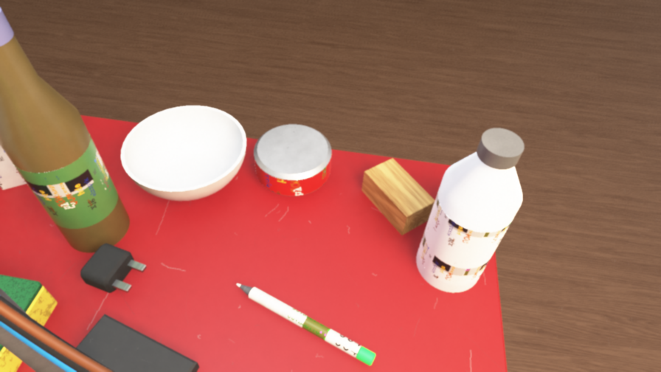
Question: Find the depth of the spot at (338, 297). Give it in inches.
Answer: 16.8

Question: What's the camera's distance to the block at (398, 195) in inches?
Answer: 18.4

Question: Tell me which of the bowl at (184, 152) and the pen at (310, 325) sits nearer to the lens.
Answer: pen

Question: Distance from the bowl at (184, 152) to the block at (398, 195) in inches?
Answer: 9.8

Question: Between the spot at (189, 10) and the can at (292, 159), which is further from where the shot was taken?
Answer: spot at (189, 10)

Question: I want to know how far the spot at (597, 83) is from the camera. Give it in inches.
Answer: 89.3

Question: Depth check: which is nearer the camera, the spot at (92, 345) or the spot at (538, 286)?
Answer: spot at (92, 345)

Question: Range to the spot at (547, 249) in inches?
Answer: 63.4

